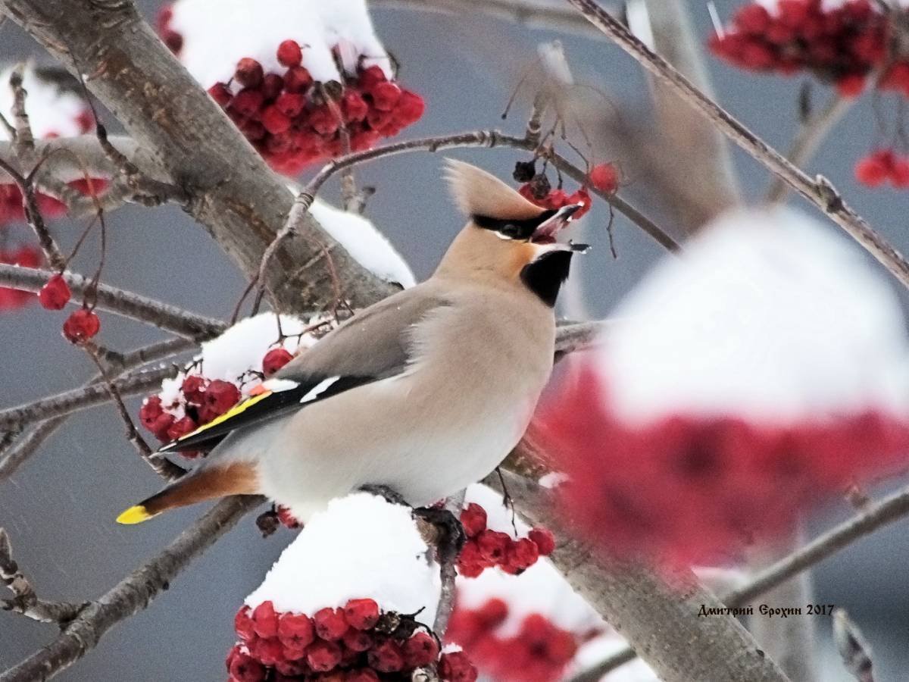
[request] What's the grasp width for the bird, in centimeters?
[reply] 7.0cm
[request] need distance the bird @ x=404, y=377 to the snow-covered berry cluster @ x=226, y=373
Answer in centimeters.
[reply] 6.2cm
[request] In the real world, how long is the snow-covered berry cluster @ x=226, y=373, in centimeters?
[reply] 7.2cm
